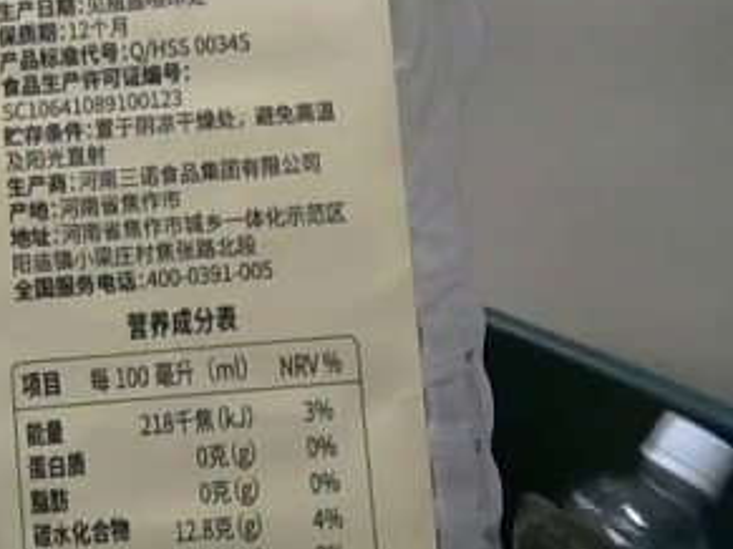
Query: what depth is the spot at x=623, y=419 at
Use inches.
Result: 17.9
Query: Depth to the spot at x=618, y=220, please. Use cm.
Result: 79.3
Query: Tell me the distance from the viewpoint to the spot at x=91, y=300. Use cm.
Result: 9.8
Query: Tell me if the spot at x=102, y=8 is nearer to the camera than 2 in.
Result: no
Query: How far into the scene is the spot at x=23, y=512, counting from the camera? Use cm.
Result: 9.3
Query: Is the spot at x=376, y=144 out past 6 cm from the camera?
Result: yes
